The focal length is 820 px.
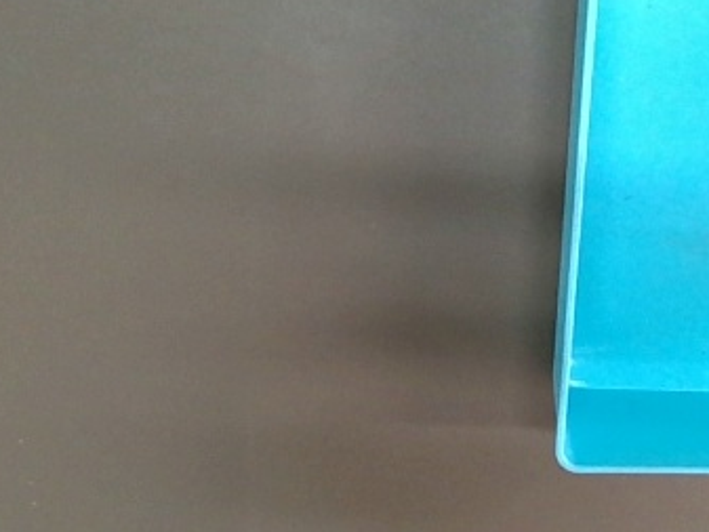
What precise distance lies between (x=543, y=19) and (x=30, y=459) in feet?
1.546

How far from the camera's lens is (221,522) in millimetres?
614

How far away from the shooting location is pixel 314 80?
1.713 ft

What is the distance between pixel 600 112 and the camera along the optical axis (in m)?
0.503

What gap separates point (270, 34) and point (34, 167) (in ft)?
0.586

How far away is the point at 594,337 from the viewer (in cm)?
54.3

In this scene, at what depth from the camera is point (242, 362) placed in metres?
0.578

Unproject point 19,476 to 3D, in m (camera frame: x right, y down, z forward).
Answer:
(-0.241, 0.153, 0.622)

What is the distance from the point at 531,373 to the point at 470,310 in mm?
63

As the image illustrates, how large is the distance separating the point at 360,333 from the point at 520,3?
0.784 ft

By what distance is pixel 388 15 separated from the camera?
50.6 cm

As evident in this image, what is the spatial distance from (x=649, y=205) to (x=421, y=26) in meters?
0.185

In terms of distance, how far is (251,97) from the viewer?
53.0 centimetres

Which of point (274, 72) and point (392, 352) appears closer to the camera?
point (274, 72)

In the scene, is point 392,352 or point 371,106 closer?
point 371,106

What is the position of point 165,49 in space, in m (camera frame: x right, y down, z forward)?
(-0.116, -0.135, 0.529)

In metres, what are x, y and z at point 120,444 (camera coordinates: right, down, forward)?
(-0.165, 0.129, 0.606)

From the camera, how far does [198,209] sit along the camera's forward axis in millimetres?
553

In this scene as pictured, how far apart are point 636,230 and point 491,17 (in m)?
0.166

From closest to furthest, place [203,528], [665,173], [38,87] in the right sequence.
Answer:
[665,173]
[38,87]
[203,528]

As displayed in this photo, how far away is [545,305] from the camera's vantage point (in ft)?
1.773

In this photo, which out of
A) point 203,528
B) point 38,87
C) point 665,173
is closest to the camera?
point 665,173

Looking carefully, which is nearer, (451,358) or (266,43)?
(266,43)
